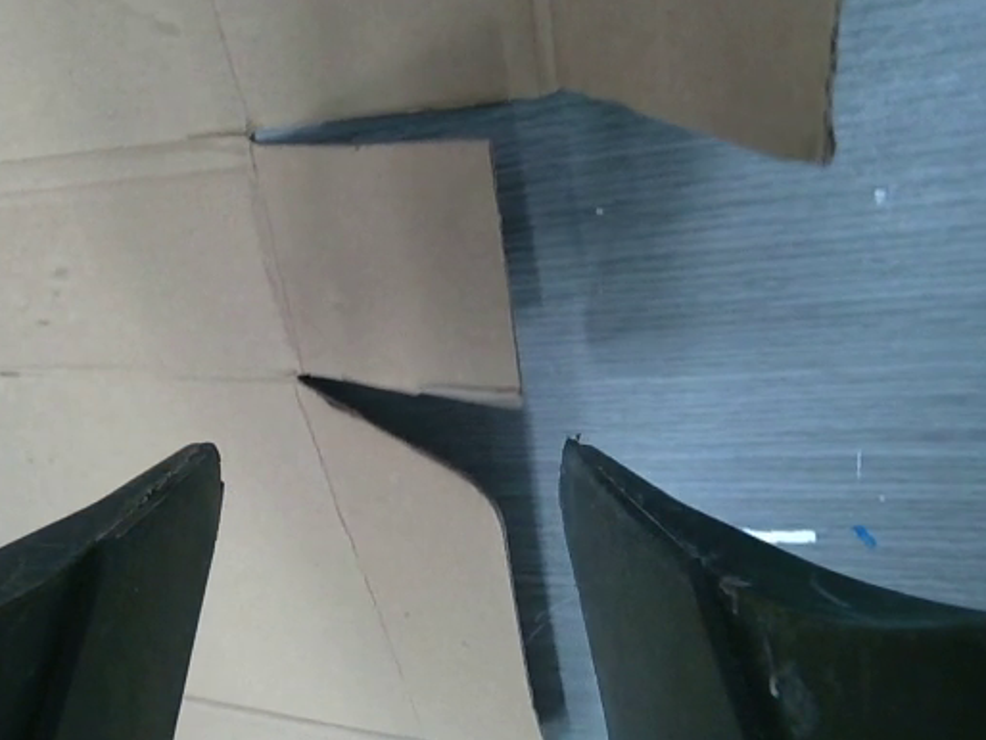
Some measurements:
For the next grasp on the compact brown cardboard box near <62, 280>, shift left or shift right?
Left

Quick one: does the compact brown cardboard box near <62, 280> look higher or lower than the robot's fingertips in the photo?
Higher

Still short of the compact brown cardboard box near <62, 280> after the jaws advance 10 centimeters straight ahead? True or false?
False

